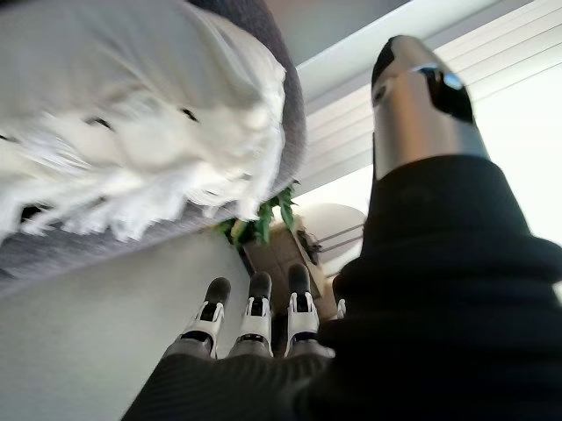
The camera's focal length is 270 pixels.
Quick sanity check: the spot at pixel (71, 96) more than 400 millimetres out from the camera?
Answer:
No
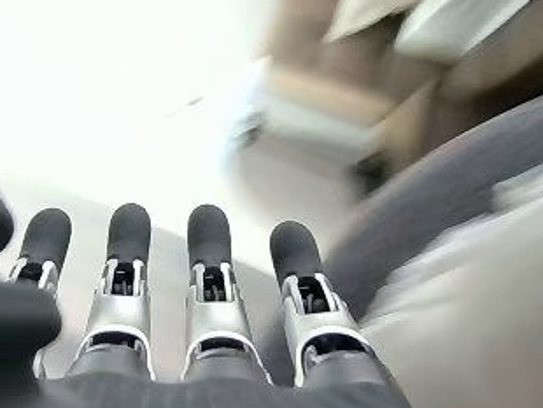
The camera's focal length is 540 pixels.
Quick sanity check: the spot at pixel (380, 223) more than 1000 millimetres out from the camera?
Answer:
No
